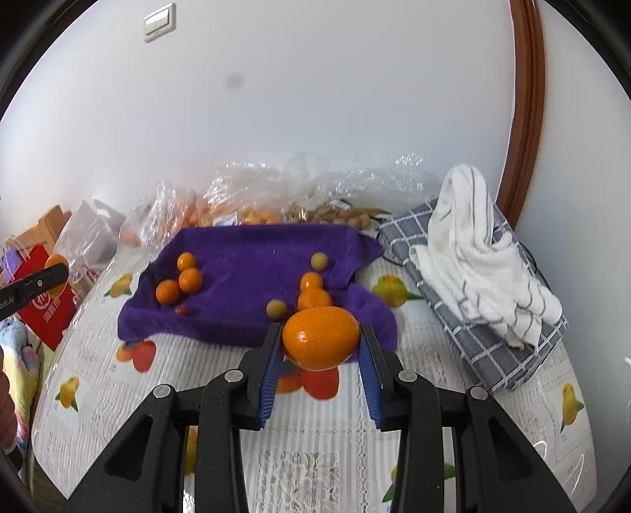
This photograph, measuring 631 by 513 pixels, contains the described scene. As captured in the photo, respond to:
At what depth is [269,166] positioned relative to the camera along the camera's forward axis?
17.06 inches

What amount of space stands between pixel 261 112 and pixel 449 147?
0.397 m

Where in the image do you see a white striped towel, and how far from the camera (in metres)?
(473, 253), 0.255 metres

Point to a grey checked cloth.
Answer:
(493, 347)

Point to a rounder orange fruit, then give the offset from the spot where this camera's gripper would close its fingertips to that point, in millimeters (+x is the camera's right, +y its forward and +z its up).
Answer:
(320, 339), offset (-1, -28, 6)

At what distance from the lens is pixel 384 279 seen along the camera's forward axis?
0.355 m

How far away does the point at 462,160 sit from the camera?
1.426 ft

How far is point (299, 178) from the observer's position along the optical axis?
1.408 feet

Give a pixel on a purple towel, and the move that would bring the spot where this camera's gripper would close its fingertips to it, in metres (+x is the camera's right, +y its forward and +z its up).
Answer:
(252, 253), offset (-0.116, 0.273, 0.063)

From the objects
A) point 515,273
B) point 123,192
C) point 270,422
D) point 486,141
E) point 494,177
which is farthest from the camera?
point 123,192

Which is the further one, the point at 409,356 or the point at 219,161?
the point at 219,161

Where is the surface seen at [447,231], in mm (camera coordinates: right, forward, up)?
(203, 347, 60)

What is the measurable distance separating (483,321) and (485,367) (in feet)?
0.206

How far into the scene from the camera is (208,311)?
1.020 ft

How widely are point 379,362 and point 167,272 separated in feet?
1.304

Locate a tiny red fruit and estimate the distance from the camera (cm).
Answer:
[182,310], 29.0 cm

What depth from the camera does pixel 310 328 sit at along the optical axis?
0.340 feet

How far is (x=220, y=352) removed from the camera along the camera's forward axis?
0.886ft

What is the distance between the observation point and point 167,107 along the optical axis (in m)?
0.370

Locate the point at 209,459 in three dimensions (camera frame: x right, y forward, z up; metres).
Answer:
(-0.027, 0.040, -0.046)

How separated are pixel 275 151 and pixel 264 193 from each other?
9.7cm

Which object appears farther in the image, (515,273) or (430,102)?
(430,102)

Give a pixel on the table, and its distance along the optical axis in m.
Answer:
[428, 352], 0.258 m
